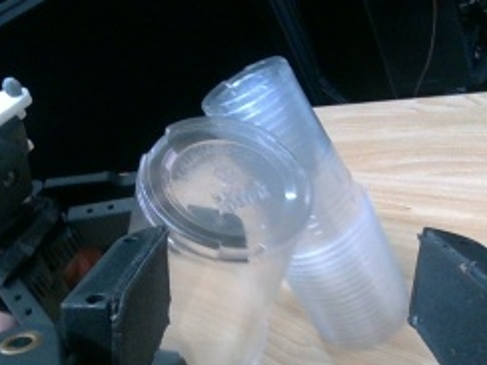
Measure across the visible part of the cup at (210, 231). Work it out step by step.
True size ≈ 7.7 cm
Opposite edges: (172, 347), (246, 124)
Size in the image = √((246 - 172)² + (347 - 124)²) = 235 px
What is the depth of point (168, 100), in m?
1.331
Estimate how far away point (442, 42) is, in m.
1.471
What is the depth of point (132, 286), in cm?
7.4
